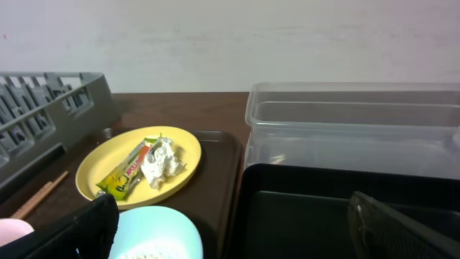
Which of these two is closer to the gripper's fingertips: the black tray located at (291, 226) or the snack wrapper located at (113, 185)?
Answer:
black tray
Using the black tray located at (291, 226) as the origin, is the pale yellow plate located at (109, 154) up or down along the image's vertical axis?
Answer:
up
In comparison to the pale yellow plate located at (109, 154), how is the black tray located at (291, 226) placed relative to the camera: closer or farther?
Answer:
closer
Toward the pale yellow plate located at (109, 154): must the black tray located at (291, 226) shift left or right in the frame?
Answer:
left
